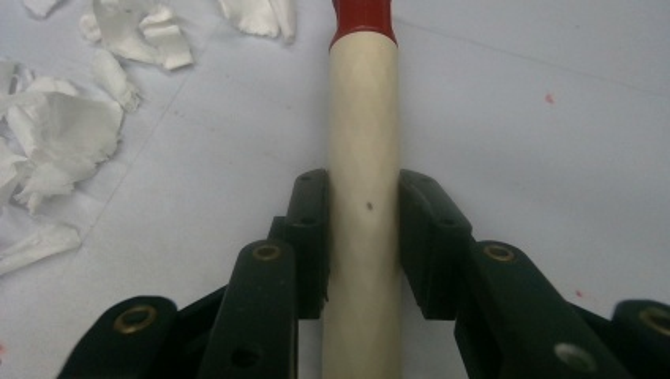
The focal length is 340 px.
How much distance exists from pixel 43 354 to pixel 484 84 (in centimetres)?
17.2

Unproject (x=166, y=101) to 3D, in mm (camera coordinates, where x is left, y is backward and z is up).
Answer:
(63, -129, 33)

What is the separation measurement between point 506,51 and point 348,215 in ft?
0.346

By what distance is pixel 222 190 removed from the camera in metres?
0.118

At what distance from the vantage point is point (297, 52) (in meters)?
0.138

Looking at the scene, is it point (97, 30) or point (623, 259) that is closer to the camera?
point (623, 259)

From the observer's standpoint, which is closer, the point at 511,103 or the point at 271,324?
the point at 271,324

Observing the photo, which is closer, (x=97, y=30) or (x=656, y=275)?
(x=656, y=275)

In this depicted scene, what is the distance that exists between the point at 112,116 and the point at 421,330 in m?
0.131

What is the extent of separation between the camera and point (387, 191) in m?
0.089

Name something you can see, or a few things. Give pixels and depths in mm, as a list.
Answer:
- brush handle (361,158): 90 mm

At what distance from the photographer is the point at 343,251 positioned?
0.278 ft

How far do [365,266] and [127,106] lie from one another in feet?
0.356

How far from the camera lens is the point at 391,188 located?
9.0 centimetres

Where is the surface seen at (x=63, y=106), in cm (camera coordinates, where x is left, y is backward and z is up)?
(10.0, -12.6, 3.1)

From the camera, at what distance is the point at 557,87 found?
0.133 meters

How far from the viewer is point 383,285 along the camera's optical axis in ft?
0.271

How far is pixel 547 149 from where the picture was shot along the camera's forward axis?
0.407ft
